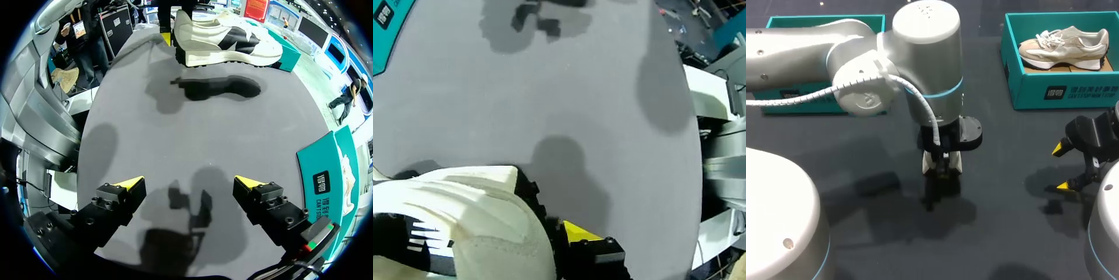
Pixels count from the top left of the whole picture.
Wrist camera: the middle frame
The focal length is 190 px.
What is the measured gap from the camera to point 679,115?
291mm

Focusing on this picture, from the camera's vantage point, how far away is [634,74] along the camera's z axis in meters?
0.29

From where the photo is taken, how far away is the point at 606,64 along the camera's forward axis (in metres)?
0.28

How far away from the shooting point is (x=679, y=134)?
0.937 ft

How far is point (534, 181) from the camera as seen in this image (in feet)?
0.80

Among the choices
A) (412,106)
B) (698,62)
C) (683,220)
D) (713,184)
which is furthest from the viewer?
(698,62)

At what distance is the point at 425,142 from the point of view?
9.04 inches

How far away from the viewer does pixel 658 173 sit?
0.27 metres

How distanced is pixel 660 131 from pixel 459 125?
31.3 cm

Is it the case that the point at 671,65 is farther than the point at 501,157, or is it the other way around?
the point at 671,65

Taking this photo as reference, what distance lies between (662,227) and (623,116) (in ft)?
0.65

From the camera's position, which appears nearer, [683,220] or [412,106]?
[412,106]

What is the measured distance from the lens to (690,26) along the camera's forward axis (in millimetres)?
1421

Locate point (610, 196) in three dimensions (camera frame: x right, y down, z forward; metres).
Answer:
(0.074, 0.080, 0.254)

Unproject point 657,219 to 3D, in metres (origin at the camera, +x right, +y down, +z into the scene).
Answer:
(0.163, 0.127, 0.258)

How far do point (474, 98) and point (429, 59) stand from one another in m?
0.13

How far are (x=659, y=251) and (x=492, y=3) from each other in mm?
551
